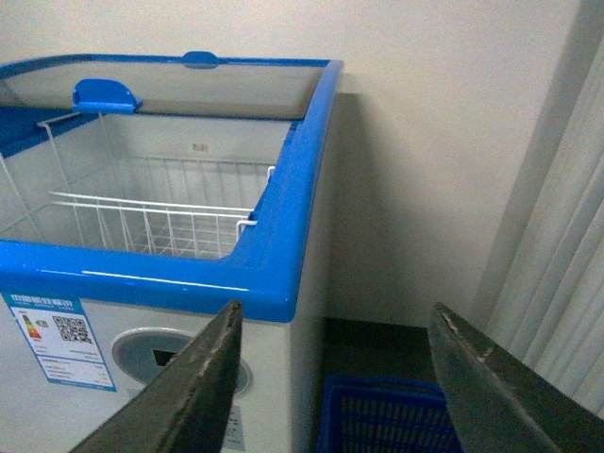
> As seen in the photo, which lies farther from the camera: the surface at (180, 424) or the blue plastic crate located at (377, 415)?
the blue plastic crate located at (377, 415)
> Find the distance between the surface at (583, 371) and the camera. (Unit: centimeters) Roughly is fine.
48 cm
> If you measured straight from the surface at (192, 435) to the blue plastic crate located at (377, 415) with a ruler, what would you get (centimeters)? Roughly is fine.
81 cm
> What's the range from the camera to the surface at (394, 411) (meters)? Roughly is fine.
0.77 m
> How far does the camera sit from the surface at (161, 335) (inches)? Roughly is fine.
10 in
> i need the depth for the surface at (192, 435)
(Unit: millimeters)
67 mm
